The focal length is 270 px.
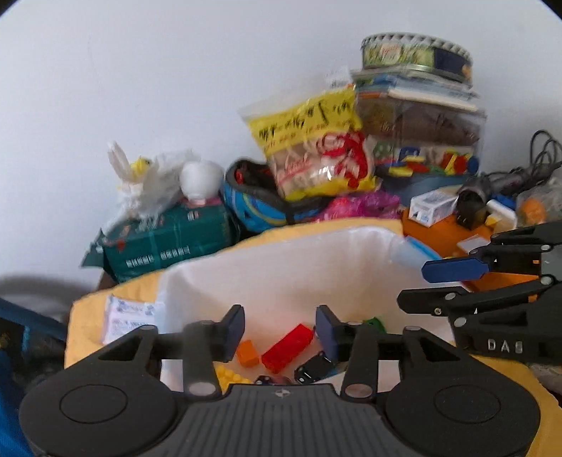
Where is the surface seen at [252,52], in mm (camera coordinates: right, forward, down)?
(-62, 495, -395)

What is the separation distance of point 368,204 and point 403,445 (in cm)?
51.9

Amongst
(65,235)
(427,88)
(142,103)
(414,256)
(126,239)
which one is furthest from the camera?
(65,235)

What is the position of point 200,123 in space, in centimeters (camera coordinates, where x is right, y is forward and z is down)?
(-18.1, 55.1, -24.1)

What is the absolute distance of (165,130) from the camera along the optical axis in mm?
534

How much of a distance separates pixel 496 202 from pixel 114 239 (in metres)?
0.723

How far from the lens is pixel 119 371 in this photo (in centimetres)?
5.5

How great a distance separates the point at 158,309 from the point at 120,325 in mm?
160

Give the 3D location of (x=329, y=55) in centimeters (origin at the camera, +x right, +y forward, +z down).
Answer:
(11.2, 51.8, -40.7)

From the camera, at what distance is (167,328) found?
18.7 centimetres

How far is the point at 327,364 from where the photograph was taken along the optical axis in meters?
0.270

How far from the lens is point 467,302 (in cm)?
11.2

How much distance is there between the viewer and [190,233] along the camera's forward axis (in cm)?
47.0

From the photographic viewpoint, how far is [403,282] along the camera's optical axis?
0.276 m

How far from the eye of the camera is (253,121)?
584mm

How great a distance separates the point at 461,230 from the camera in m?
0.383

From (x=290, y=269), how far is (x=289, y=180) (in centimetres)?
28.2

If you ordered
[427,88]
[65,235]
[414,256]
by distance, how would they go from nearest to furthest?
[414,256] → [427,88] → [65,235]

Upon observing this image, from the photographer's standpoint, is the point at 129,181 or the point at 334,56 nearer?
the point at 129,181

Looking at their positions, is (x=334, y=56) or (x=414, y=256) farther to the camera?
(x=334, y=56)

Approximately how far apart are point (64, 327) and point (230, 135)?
2.173 ft

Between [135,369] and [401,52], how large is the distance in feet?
1.769

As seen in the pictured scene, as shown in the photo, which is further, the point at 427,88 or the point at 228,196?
the point at 228,196
